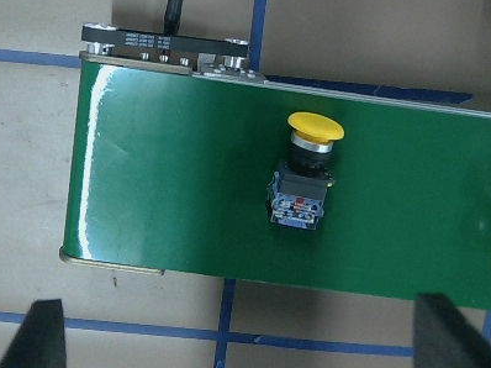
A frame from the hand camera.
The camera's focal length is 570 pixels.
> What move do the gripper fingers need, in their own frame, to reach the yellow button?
It's 7.3 cm to the right, 1.4 cm up and 23.6 cm forward.
